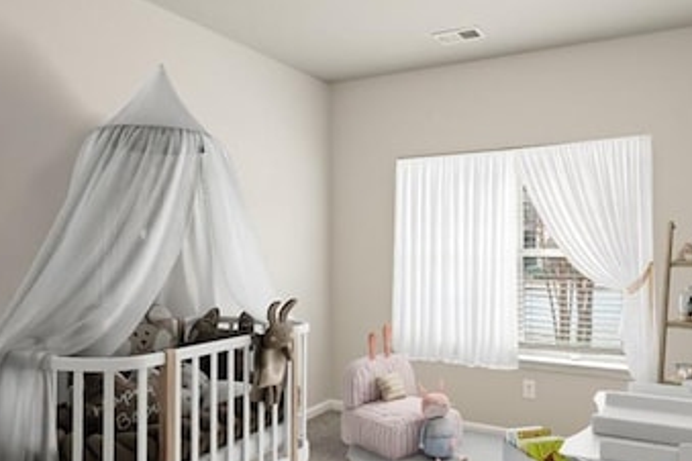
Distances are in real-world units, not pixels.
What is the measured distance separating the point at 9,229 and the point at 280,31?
6.23 feet

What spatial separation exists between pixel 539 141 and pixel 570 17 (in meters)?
0.83

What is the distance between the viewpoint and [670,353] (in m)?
3.42

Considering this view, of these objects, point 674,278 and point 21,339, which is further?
point 674,278

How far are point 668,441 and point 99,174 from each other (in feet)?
7.94

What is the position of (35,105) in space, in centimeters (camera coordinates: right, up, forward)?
(-138, 55, 279)

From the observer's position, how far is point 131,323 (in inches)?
94.0

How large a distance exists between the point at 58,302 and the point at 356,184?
2.68m

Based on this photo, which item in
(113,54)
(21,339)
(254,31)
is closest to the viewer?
(21,339)

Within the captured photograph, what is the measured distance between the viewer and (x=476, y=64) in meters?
4.13

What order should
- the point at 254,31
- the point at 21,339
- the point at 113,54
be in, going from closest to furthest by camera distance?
the point at 21,339, the point at 113,54, the point at 254,31

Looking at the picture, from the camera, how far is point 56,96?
2872 mm

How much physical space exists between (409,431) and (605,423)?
165cm

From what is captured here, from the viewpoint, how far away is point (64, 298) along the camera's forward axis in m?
2.37

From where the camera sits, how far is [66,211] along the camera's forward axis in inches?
97.2

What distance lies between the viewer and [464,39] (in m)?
3.72

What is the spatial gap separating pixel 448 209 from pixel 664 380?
5.94 ft

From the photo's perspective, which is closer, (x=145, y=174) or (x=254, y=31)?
(x=145, y=174)

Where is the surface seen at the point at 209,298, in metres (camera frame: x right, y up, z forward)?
(-0.64, -0.33, 2.83)

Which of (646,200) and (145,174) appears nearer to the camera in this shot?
(145,174)

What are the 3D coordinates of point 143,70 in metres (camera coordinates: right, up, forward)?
(-1.06, 0.85, 3.29)

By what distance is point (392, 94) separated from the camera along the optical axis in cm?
449

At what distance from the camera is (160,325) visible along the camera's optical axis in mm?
2761
